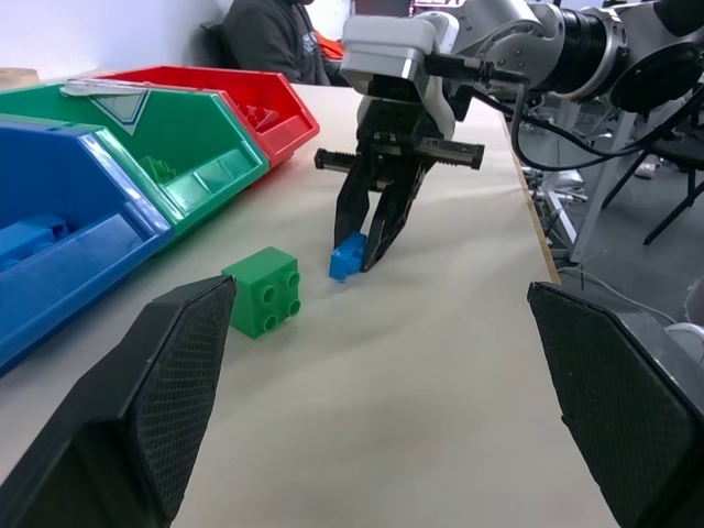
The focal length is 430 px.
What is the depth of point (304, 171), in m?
0.40
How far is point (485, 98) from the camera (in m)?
0.31
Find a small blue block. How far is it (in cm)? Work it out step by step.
Pixel: (345, 263)
Edge pixels: (333, 253), (362, 259)
Span in the image = sqrt((362 - 333)^2 + (259 - 253)^2) = 30 px
Actual span: about 1.7 cm
Distance from the camera = focal length * actual span / span in the image = 430 * 1.7 / 30 = 24.4 cm
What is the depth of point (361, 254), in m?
0.25
